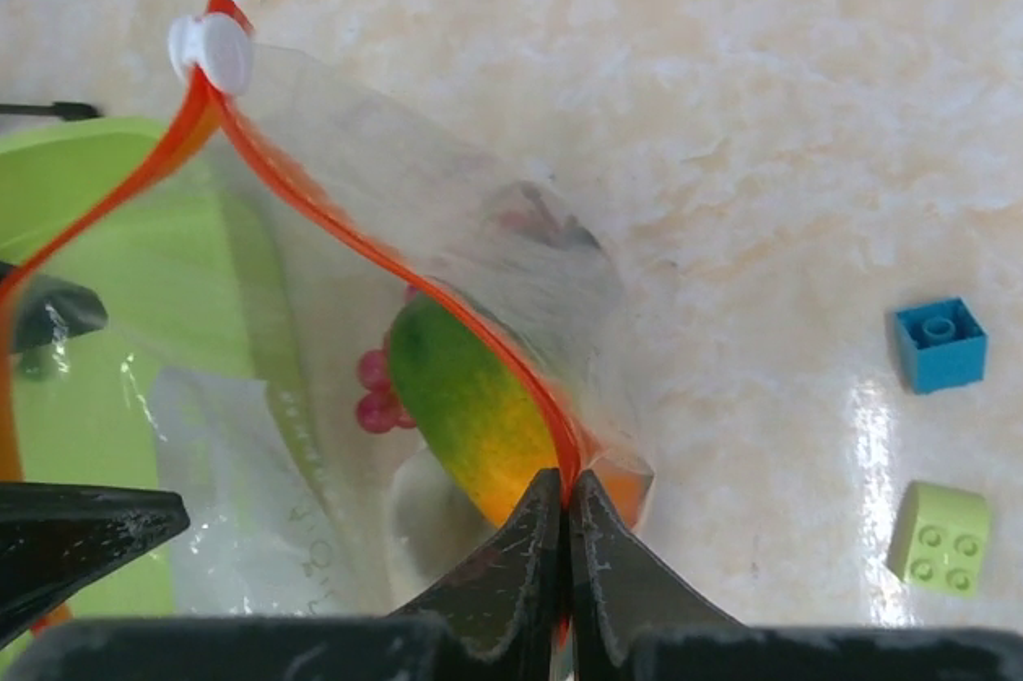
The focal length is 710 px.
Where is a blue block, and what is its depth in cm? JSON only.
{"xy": [942, 338], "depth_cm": 32.5}
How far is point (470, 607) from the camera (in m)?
0.079
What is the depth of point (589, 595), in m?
0.083
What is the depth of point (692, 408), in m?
0.370
